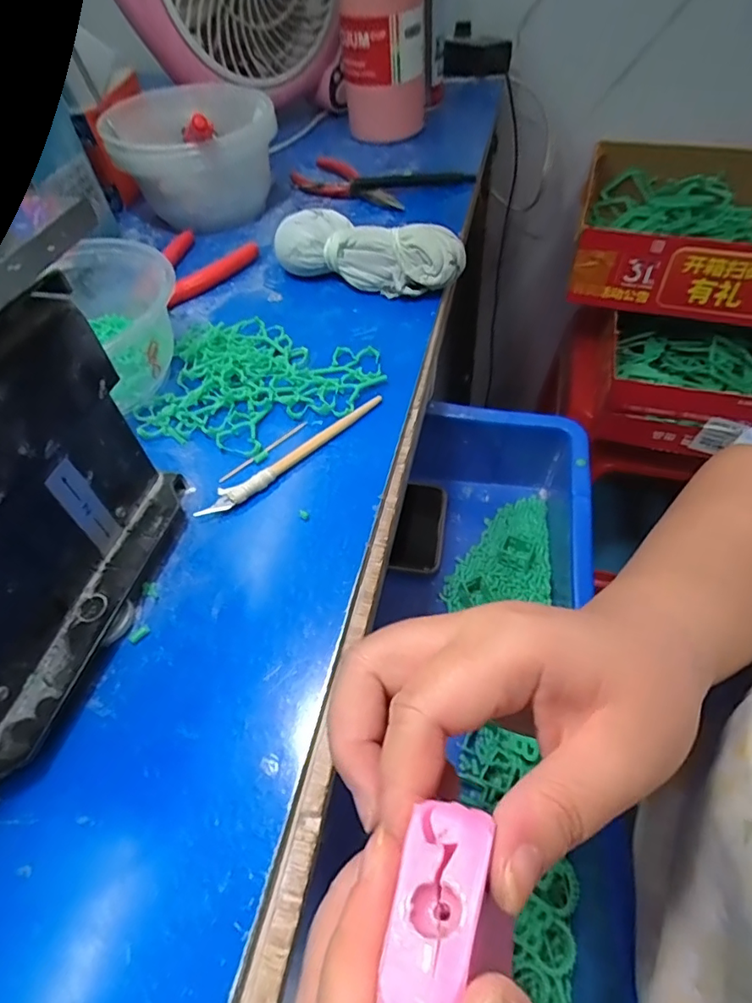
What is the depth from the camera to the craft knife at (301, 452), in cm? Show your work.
Edge pixels: (195, 512), (381, 402)
Actual size parallel to the image plane ~ 11.8 cm
Size in pixels = sqrt((381 - 195)**2 + (512 - 402)**2) = 216 px
Focal length ~ 530 px
Depth = focal length * actual size / size in pixels = 530 * 11.8 / 216 = 29.0 cm
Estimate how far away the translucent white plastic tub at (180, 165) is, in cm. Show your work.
Edge pixels: (97, 129), (276, 129)
Actual size parallel to the image plane ~ 14.9 cm
Size in pixels = 276 - 97 = 179 px
Depth = focal length * actual size / size in pixels = 530 * 14.9 / 179 = 44.1 cm
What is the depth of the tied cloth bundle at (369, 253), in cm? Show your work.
Edge pixels: (274, 242), (464, 268)
Actual size parallel to the image plane ~ 13.7 cm
Size in pixels = sqrt((464 - 274)**2 + (268 - 242)**2) = 192 px
Depth = focal length * actual size / size in pixels = 530 * 13.7 / 192 = 37.8 cm
